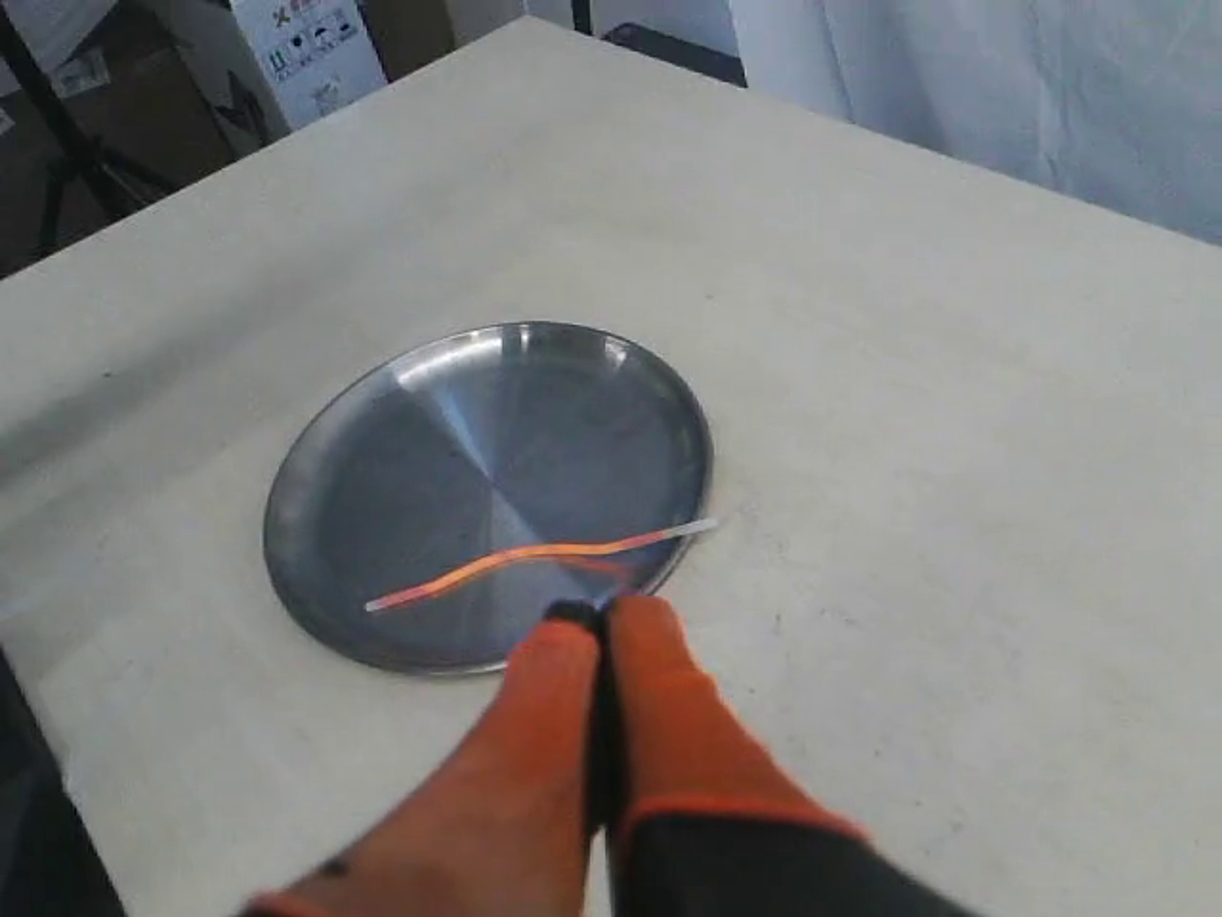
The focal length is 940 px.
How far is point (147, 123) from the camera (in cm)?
171.0
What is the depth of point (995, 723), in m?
0.421
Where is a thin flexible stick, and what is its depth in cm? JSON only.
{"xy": [531, 553], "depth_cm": 52.5}
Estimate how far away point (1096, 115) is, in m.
0.808
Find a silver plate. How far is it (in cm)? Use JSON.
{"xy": [499, 438], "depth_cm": 59.2}
